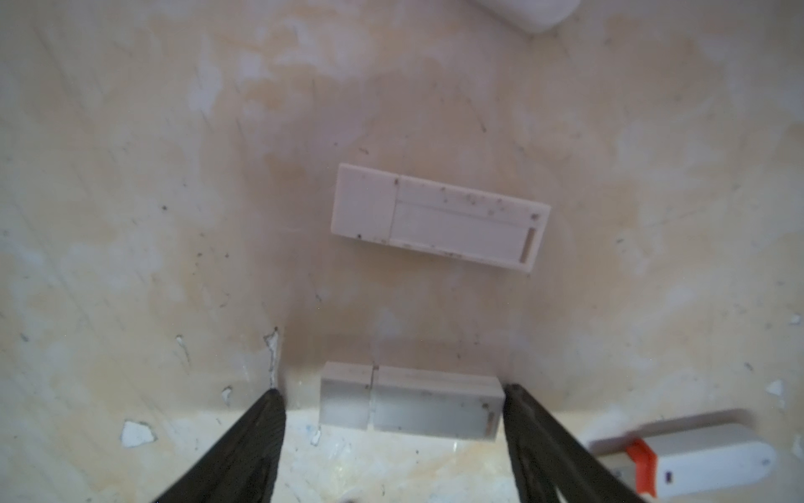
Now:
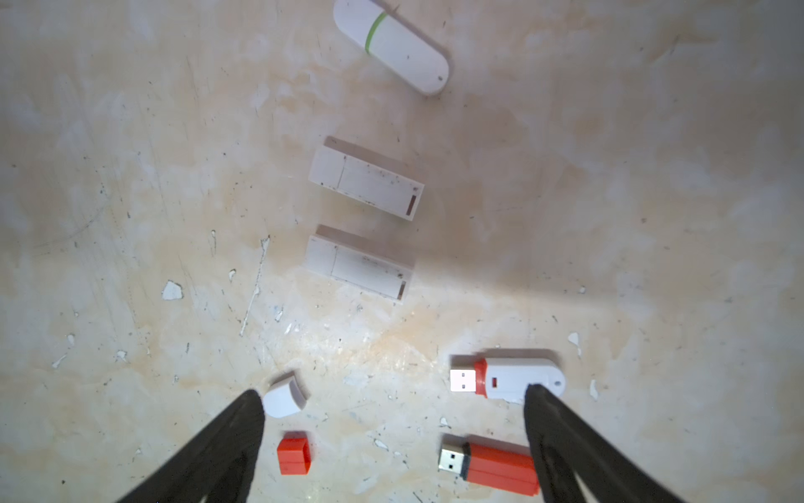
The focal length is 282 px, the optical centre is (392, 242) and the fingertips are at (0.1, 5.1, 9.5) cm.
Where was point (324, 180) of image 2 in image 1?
[363, 229]
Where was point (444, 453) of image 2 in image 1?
out of view
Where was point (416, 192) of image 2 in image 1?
[535, 222]
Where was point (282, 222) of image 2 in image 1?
[294, 303]
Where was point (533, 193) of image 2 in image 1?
[727, 183]
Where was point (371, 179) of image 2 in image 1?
[451, 212]
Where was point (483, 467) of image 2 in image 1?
out of view
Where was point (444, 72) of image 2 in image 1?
out of view
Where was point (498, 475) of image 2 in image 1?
out of view
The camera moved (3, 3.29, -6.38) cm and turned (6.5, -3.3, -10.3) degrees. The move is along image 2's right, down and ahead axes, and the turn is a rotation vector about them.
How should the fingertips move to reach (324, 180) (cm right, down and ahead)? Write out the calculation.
Match in image 1: (363, 229)
Lens distortion: small
Corrected for the turn = (363, 229) rotated by (-6.5, 3.3, 10.3) degrees = (379, 257)
Disparity in y = 257 - 180 = 77 px
Pixels from centre = 257 - 242 = 15 px
Depth = (focal length * move down - pixels from centre * move ahead) / disparity = (282 * 3.29 - 15 * (-6.38)) / 77 = (927.78 - (-95.7)) / 77 = 1023.48 / 77 = 13.3 cm
Right of the camera ≈ -3.2 cm
Down from the camera ≈ -2.7 cm
Offset = (right, down, depth) - fingertips = (-3.2, -2.7, 13.3) - (0.1, 5.1, 9.5) = (-3.3, -7.8, 3.8) cm
Between the fingers? no
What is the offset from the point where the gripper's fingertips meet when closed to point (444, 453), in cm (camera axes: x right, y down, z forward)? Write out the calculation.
Match in image 1: out of view, so can't triangulate
Estimated depth ≈ 15.3 cm
Right of the camera ≈ 2.8 cm
Down from the camera ≈ 10.7 cm
Offset = (right, down, depth) - fingertips = (2.8, 10.7, 15.3) - (0.1, 5.1, 9.5) = (2.7, 5.6, 5.8) cm
Between the fingers? no
